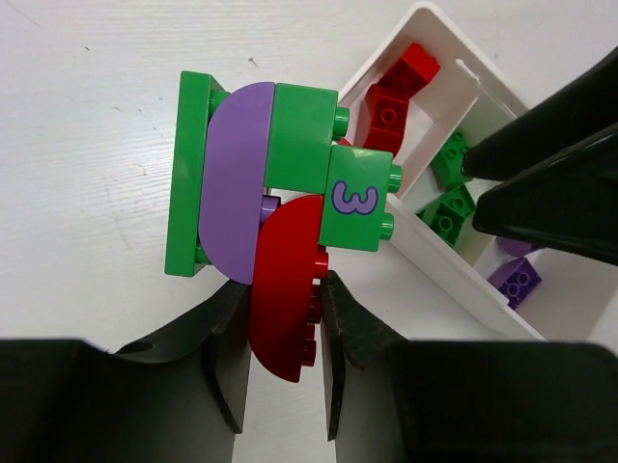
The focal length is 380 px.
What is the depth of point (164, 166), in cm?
32.6
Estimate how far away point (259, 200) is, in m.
0.12
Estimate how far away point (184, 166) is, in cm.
11.9
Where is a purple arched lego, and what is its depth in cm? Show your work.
Position in the image: (238, 127)
Edge pixels: (224, 274), (243, 87)
Apparent span = sqrt((243 - 224)**2 + (274 - 87)**2) = 188 px
Real span ~ 5.9 cm
Depth = focal length * real span / apparent span = 380 * 5.9 / 188 = 11.9 cm
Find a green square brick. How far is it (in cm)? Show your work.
Position in the image: (307, 118)
Edge pixels: (300, 190), (314, 88)
Apparent span = sqrt((314 - 300)**2 + (190 - 88)**2) = 103 px
Real span ~ 3.1 cm
Depth = focal length * real span / apparent span = 380 * 3.1 / 103 = 11.4 cm
